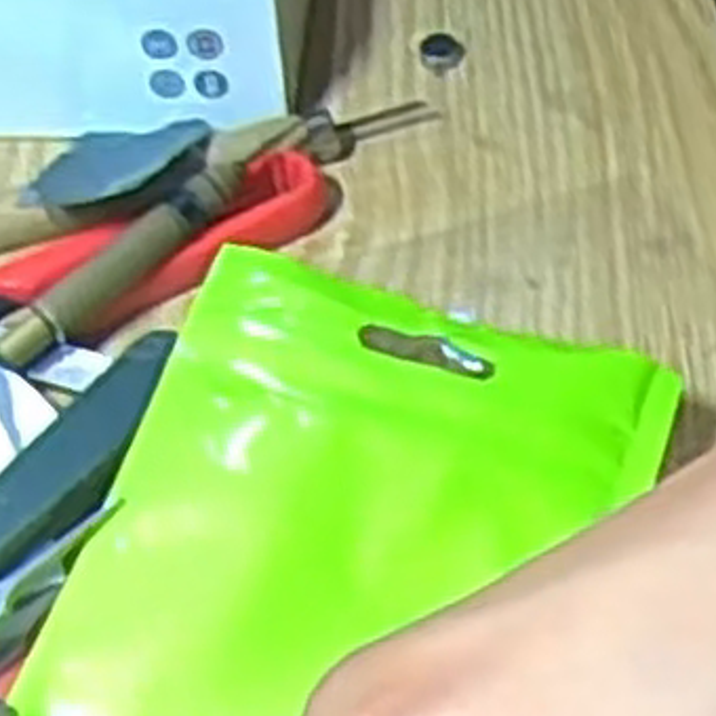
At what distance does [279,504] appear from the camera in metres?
0.261

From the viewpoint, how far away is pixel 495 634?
16.8 centimetres

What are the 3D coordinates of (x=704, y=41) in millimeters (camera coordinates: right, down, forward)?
(76, -69, 358)

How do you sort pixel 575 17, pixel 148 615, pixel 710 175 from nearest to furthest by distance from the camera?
pixel 148 615 → pixel 710 175 → pixel 575 17

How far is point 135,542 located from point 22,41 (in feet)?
0.429

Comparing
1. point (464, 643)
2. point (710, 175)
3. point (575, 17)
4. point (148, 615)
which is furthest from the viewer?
point (575, 17)

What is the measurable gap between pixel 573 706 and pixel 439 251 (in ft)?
0.572

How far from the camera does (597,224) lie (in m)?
0.324

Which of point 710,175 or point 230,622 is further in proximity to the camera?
point 710,175

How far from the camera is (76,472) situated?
26.3 centimetres

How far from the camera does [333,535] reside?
259 mm

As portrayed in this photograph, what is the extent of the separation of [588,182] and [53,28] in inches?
4.56

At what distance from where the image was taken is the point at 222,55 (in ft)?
1.098

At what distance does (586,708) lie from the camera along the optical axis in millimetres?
156

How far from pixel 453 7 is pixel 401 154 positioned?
0.050 meters

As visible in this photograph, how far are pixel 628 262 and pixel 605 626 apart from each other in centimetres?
16.4

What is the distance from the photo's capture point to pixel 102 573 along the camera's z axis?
0.834ft

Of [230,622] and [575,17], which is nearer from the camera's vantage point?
[230,622]

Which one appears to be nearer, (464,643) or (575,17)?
(464,643)

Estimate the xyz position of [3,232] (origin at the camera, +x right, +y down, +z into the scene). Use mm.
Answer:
(-73, -26, 326)

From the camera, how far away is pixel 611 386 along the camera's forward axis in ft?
0.886

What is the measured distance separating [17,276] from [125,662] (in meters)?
0.101

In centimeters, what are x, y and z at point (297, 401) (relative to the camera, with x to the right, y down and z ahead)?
(-1.0, 0.7, 26.8)
